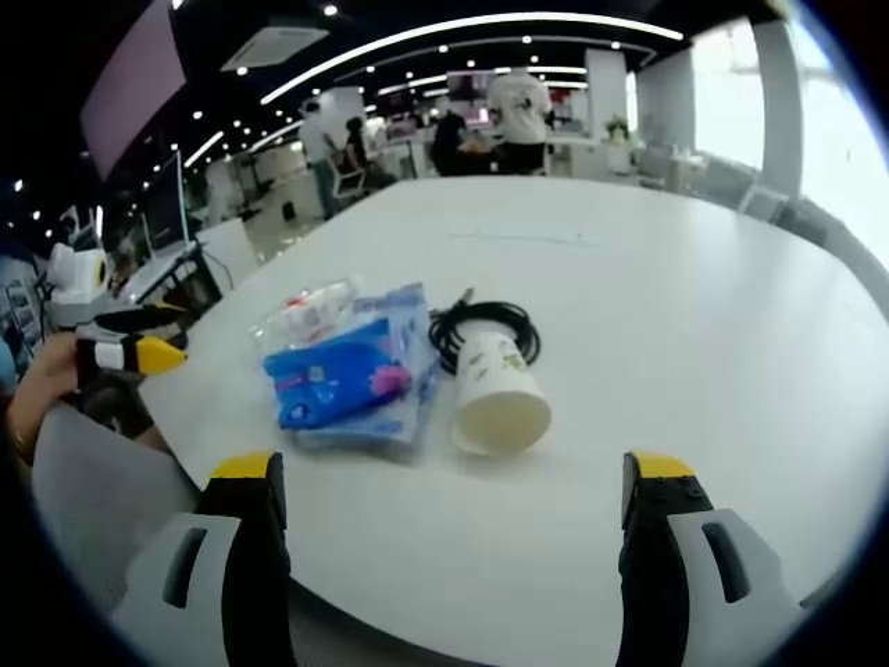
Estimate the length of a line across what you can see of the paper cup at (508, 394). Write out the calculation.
Actual size ≈ 5.5 cm
Edges: (457, 391), (542, 397)
Apparent size = √((542 - 457)² + (397 - 391)²) = 85 px
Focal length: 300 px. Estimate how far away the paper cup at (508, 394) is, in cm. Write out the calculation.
Depth = focal length · actual size / apparent size = 300 · 5.5 / 85 = 19.4 cm
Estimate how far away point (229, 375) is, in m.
0.32
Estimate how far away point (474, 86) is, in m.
2.38
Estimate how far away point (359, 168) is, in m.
2.67
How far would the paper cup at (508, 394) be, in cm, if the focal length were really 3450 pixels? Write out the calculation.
Depth = focal length · actual size / apparent size = 3450 · 5.5 / 85 = 223.2 cm
